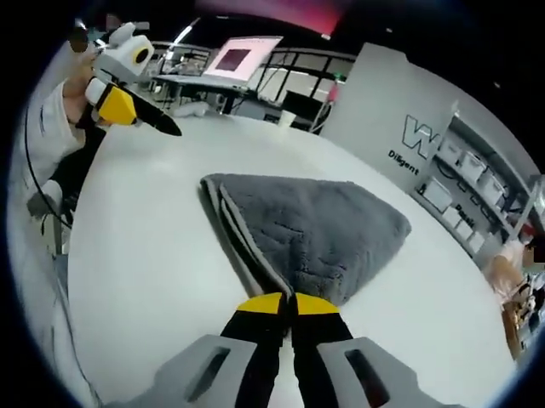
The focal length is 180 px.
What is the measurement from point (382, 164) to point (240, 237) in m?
2.756

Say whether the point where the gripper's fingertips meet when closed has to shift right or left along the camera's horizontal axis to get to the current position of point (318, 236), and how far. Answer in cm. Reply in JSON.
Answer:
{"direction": "right", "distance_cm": 2.5}

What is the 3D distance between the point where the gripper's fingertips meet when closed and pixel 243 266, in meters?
0.048

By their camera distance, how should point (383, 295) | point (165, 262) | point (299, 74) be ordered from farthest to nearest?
point (299, 74), point (383, 295), point (165, 262)

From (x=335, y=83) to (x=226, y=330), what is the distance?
3078mm

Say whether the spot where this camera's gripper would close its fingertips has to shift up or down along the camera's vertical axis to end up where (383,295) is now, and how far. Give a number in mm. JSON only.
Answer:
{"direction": "down", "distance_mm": 43}

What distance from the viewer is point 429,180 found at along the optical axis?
5.499 ft

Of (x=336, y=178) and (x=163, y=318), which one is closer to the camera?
(x=163, y=318)

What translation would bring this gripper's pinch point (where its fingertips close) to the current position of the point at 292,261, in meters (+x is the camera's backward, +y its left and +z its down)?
(-0.019, 0.003, -0.014)

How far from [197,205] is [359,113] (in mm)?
2883

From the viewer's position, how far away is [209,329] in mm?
92

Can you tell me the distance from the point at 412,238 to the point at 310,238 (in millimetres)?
342

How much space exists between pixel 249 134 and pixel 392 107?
2.622m

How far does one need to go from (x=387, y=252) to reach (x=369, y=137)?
269.1 centimetres

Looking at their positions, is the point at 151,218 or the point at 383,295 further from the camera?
the point at 383,295

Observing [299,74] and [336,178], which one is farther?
[299,74]

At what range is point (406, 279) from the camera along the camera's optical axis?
213mm

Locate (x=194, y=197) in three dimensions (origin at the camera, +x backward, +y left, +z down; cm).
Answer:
(-18.8, 10.0, -1.6)

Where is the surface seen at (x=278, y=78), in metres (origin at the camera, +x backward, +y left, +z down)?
(-3.780, 0.093, -3.480)

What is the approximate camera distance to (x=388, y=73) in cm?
177.7

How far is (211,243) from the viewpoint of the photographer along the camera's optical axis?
150 millimetres

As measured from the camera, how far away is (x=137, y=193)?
6.01 inches

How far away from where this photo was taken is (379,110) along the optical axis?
2.108 metres

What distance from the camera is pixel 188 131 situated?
35.5 centimetres

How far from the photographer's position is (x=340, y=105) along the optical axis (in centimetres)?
239.8

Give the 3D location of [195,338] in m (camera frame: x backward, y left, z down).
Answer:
(-0.082, 0.054, 0.080)

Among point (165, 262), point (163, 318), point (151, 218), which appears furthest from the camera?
point (151, 218)
